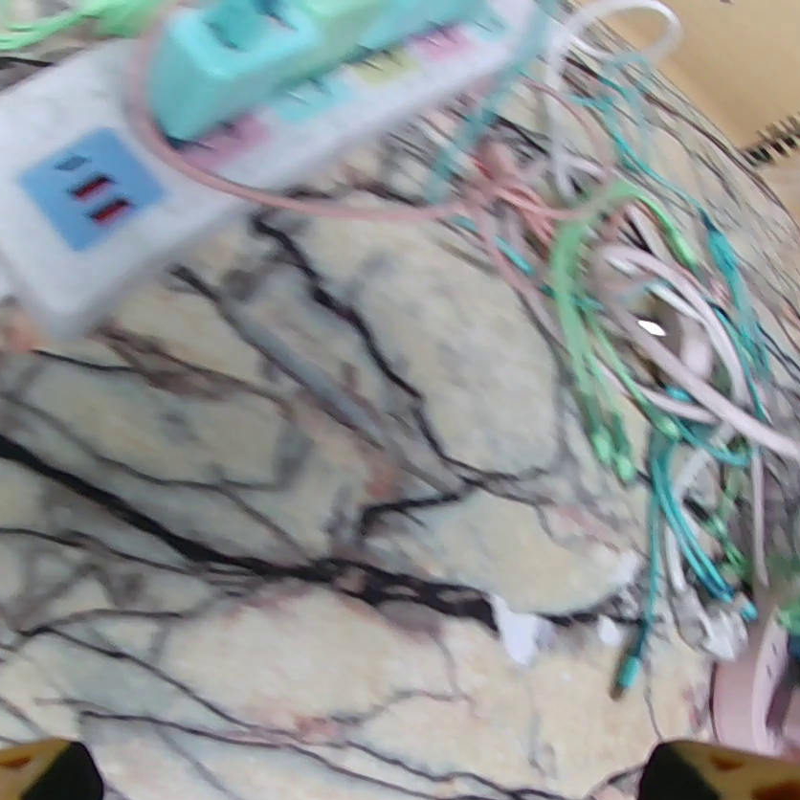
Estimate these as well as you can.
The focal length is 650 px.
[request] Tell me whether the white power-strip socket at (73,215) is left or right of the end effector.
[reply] Left, no doubt.
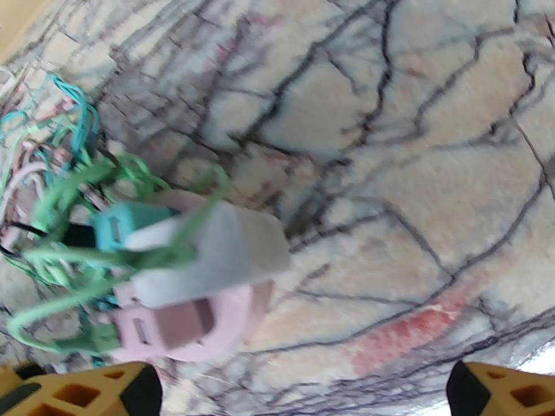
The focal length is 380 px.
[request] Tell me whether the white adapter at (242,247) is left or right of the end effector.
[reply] Left, no doubt.
